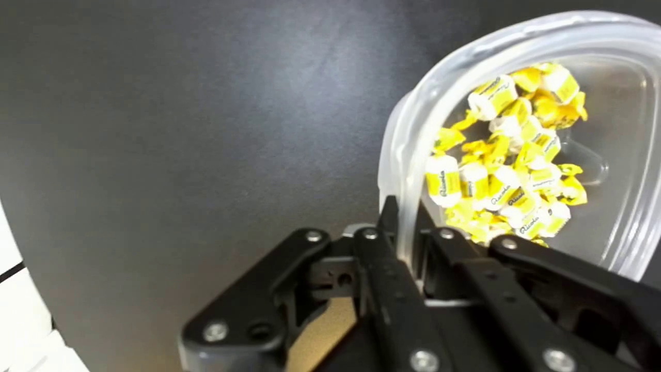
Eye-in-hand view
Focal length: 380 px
Q: What's the camera's distance to the surface at column 78, row 226?
A: 0.382 meters B: 0.252 meters
A: A
Q: What's the spatial distance between the candies located at column 508, row 175 and the surface at column 164, row 168?
A: 0.412 meters B: 0.176 meters C: 0.631 meters D: 0.269 meters
A: D
Q: closer to camera: the candies located at column 508, row 175 or the surface at column 117, row 167?
A: the candies located at column 508, row 175 B: the surface at column 117, row 167
A: A
Q: In the actual world, the surface at column 140, row 66 is how far from the surface at column 78, row 226?
A: 0.721 meters B: 0.302 meters C: 0.466 meters D: 0.195 meters
A: D
Q: Is the surface at column 178, row 275 less than 0.9 meters out from the lens?
A: No B: Yes
A: B
Q: Say the depth of the surface at column 286, row 256.
A: 0.027 meters B: 0.055 meters C: 0.013 meters D: 0.113 meters
A: D
Q: The surface at column 140, row 66 closer than 0.2 meters to the lens?
A: No B: Yes
A: A
